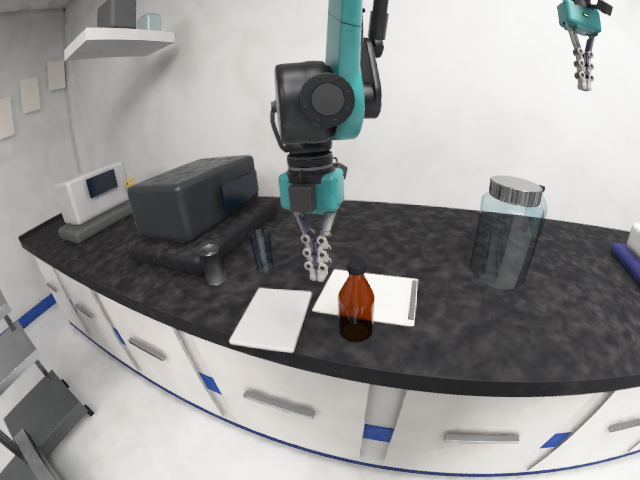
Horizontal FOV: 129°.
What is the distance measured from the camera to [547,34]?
78.3 cm

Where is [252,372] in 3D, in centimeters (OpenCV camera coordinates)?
(-21.4, 41.9, 81.2)

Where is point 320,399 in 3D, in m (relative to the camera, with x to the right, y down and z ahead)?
(0.002, 0.482, 0.763)

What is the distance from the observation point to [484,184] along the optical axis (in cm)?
125.6

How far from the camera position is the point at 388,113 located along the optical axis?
4.162 feet

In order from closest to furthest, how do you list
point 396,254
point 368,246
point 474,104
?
point 396,254, point 368,246, point 474,104

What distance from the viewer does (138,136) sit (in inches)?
72.63

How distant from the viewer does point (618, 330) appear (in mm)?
450

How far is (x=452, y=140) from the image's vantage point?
122.1 cm

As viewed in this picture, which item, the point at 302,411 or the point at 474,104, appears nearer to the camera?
the point at 302,411

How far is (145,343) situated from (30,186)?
2.486m

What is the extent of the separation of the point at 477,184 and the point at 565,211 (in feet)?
1.869

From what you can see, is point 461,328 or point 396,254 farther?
point 396,254

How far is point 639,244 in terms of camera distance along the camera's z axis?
0.602m

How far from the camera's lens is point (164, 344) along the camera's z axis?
3.194 feet

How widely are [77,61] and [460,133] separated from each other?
345.5 cm

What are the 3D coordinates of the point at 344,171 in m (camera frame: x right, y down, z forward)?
(0.040, -0.111, 0.449)

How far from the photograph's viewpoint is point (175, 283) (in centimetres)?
85.6

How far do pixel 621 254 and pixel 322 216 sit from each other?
137.4 cm

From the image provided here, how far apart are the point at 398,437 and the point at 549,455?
68.5 cm

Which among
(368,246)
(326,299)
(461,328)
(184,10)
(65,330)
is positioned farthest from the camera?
(65,330)

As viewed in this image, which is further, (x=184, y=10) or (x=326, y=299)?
(x=184, y=10)

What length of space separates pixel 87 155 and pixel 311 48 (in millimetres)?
2611
